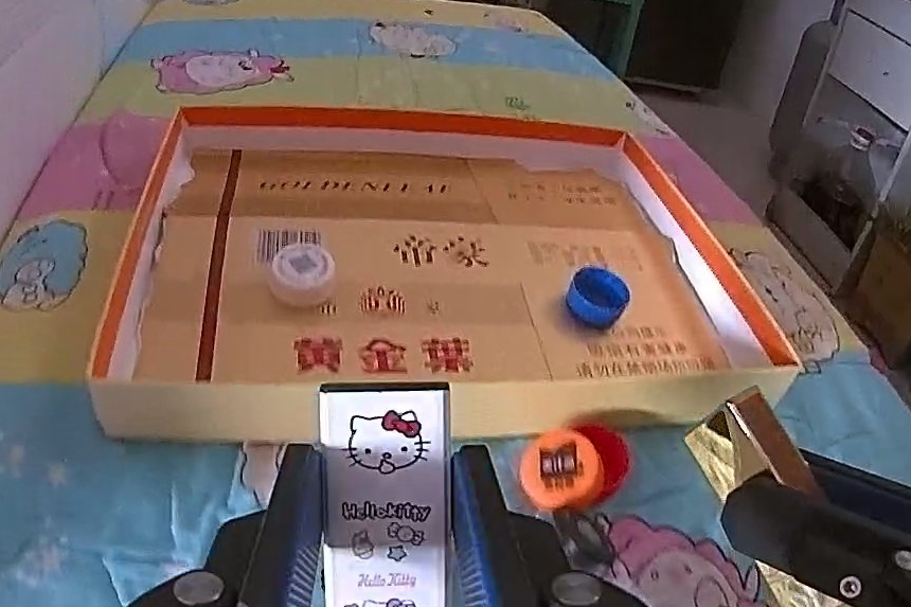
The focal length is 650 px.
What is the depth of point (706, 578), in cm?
20.5
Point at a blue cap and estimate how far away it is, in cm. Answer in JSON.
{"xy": [596, 296], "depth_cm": 31.5}
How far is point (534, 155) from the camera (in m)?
0.42
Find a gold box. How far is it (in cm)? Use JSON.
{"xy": [758, 436], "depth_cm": 13.4}
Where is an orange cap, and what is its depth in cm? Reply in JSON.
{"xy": [557, 470], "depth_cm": 22.1}
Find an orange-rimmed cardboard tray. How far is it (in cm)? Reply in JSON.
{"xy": [144, 235], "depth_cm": 29.4}
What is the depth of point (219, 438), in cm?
23.1
